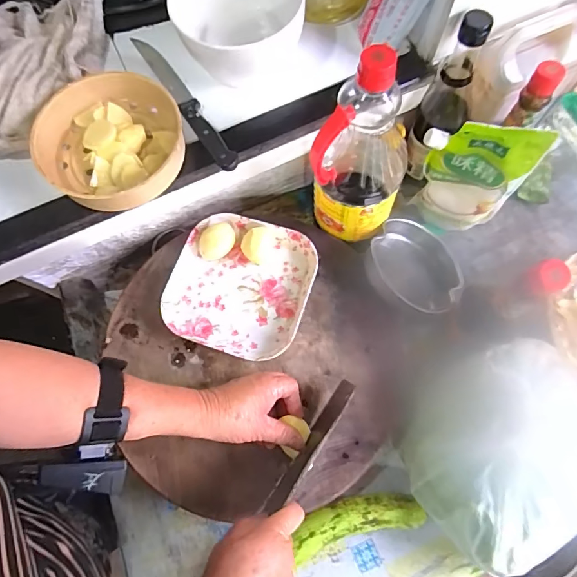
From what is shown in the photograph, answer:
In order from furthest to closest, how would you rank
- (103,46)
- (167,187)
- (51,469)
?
(103,46) > (167,187) > (51,469)

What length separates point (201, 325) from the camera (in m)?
0.530

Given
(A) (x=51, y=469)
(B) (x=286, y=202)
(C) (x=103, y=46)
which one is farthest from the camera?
(B) (x=286, y=202)

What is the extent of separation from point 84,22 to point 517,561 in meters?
0.784

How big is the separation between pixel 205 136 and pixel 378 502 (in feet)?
1.521

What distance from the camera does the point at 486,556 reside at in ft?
1.384

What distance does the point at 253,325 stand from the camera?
526mm

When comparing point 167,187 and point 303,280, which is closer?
point 167,187

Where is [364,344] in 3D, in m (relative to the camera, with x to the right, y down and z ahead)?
(0.095, 0.070, 0.519)

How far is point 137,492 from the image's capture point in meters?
0.521

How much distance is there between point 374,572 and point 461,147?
0.516 m

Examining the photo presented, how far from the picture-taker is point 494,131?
1.524ft

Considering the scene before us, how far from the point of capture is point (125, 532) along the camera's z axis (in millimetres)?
506

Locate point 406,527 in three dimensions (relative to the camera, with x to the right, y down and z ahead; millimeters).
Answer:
(134, 272, 471)

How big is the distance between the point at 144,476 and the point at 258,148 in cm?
40.2

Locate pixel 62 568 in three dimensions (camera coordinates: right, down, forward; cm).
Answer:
(-18.6, 23.1, 34.0)

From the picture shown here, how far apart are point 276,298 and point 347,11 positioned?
1.246 ft

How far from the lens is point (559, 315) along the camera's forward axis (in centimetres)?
54.9

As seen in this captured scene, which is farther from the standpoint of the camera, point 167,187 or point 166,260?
point 166,260

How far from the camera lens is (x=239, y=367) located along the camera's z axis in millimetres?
513

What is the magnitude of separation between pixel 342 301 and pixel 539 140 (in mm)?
290

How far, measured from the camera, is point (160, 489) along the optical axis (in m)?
0.468

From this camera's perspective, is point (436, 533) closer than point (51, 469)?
No
